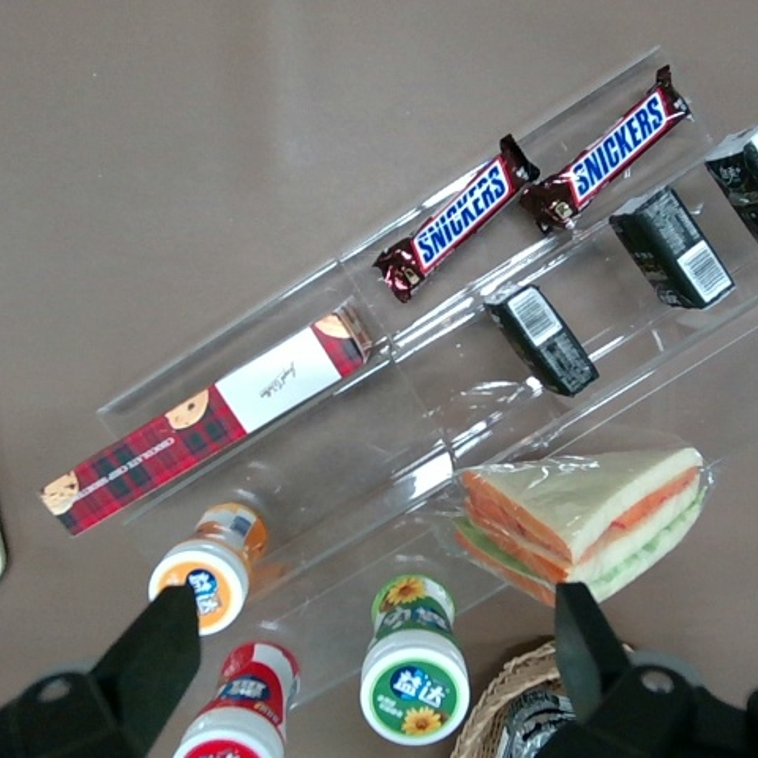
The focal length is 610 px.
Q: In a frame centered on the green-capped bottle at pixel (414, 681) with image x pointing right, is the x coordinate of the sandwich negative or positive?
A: positive
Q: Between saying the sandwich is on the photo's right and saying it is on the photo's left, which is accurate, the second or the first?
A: the first
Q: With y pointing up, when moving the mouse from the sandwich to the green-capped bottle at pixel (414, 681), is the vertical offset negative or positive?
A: negative
